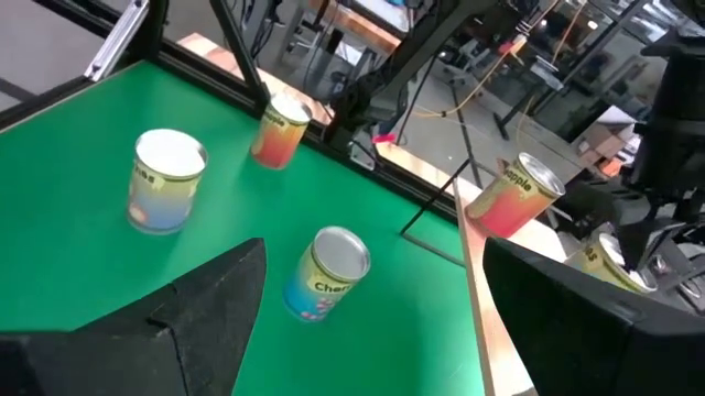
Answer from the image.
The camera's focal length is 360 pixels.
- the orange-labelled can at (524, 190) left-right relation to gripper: right
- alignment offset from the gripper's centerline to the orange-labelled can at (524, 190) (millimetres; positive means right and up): 193, -78
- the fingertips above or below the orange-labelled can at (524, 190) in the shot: below
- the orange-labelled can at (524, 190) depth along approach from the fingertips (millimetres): 292
